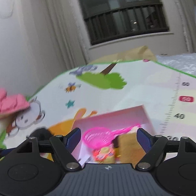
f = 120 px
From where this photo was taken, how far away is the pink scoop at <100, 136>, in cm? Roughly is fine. 30
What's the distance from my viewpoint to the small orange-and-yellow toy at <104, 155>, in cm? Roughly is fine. 24
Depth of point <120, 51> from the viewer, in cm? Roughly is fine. 192
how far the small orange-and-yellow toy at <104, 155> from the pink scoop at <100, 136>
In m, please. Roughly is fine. 0.07
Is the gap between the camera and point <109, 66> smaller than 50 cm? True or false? false
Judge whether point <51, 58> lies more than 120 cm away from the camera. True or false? true
